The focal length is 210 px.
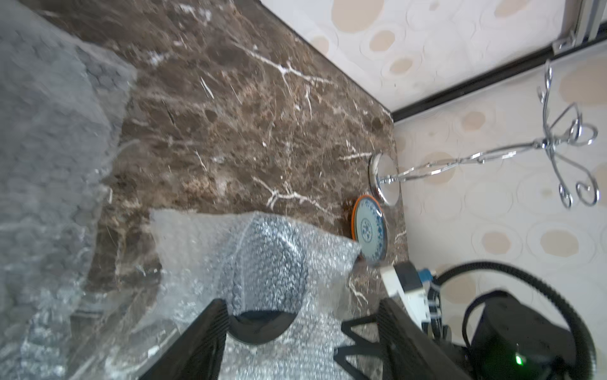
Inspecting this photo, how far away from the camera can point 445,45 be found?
52.4cm

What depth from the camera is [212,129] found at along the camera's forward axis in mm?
281

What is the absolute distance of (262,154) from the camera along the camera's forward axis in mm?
332

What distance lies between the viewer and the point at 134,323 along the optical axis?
0.653 ft

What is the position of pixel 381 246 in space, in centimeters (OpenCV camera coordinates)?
(19.7, 12.9, 51.5)

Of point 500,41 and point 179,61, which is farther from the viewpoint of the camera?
point 500,41

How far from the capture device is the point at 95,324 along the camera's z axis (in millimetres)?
182

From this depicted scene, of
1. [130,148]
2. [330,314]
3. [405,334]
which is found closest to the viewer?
[405,334]

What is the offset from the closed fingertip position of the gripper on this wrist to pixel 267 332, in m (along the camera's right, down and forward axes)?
(-0.042, 0.121, 0.177)

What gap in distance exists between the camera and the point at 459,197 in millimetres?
650

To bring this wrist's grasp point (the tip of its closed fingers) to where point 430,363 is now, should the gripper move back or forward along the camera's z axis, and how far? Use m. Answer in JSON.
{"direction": "back", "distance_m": 0.034}

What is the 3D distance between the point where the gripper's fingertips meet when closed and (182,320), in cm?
19.8

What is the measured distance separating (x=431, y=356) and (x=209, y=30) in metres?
0.388

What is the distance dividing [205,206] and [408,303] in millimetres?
280

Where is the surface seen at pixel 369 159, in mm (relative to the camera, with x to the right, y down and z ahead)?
(186, -77, 576)

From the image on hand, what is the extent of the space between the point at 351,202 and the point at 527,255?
479 mm

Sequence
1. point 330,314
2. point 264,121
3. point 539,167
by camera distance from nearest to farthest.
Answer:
point 264,121
point 330,314
point 539,167

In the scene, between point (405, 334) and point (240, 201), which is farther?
point (240, 201)

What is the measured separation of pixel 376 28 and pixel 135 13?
0.459 metres

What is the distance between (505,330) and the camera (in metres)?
0.207

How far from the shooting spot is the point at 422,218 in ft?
2.342

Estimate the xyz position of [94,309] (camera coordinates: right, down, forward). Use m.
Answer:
(-0.178, 0.096, 0.182)

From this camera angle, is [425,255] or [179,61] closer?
[179,61]

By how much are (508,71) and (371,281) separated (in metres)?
0.650

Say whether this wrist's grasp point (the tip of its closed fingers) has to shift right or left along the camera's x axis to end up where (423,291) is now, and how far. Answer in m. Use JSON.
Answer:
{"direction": "right", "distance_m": 0.157}

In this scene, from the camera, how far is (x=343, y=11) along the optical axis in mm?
442

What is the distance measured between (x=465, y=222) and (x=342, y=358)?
1.911 ft
